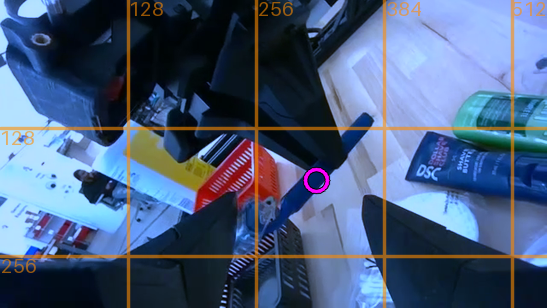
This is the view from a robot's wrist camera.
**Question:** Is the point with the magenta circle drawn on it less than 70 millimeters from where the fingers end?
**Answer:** Yes

